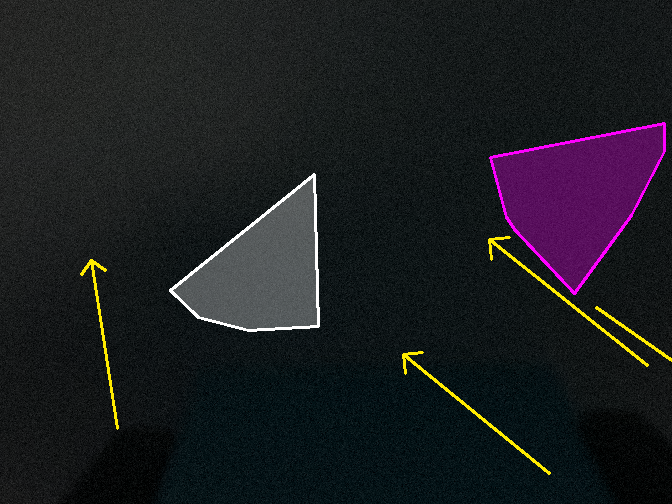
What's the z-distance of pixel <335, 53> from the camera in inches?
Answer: It's about 5.1in away.
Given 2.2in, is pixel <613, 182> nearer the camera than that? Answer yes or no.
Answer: no
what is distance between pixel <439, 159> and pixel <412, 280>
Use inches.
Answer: About 0.6in, straight-line.
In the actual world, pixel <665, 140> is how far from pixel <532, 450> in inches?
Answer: Around 1.5in.
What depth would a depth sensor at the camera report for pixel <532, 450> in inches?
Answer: It's roughly 4.9in from the lens.
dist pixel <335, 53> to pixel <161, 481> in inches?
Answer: roughly 1.9in
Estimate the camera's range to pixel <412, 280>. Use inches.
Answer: 5.3in.
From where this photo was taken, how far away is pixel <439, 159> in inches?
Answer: The depth is 5.1in.
